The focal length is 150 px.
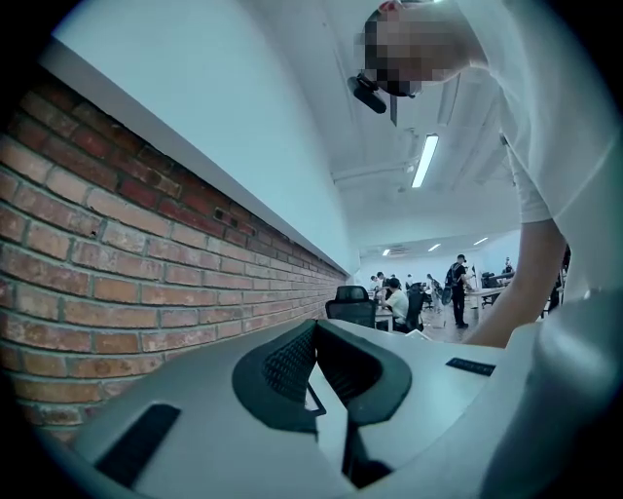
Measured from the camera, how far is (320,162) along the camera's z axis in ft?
4.89

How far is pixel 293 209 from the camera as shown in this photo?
2.447 ft

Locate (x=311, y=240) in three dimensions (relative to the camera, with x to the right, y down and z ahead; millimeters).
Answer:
(-6, -55, 957)

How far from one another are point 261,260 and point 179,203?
41.9cm

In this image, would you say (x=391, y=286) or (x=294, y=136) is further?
(x=391, y=286)

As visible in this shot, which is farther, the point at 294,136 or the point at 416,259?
the point at 416,259

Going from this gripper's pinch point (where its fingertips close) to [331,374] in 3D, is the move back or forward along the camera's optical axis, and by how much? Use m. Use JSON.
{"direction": "back", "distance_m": 0.030}

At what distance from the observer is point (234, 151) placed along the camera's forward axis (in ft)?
1.23

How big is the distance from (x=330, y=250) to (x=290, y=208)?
82.7 cm

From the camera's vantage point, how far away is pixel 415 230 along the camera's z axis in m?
3.03

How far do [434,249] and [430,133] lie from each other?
4.02 m

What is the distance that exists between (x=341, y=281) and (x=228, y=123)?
2.63 m

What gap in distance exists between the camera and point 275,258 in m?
0.79

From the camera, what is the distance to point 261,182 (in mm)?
504

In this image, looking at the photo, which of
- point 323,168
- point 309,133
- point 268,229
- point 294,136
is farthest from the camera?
point 323,168

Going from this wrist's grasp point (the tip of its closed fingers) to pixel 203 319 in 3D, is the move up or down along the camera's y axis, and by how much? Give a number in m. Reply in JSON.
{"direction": "down", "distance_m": 0.164}

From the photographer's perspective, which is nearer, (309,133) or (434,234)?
(309,133)

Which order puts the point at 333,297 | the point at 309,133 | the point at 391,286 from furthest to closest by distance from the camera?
the point at 391,286 > the point at 333,297 > the point at 309,133

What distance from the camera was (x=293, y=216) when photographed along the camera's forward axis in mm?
737

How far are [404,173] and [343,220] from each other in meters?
1.39

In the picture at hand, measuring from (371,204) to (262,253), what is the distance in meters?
3.45

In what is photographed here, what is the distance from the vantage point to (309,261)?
1250 millimetres

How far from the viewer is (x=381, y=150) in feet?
6.61

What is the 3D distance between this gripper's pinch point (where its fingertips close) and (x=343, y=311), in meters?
1.35

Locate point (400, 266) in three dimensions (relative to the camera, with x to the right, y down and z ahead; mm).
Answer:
(2826, 575, 4262)

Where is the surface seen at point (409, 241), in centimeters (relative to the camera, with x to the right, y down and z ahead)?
(224.9, -17.0, 303.6)

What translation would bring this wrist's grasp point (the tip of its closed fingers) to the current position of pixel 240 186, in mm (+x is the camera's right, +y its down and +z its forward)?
(-230, -247, 304)
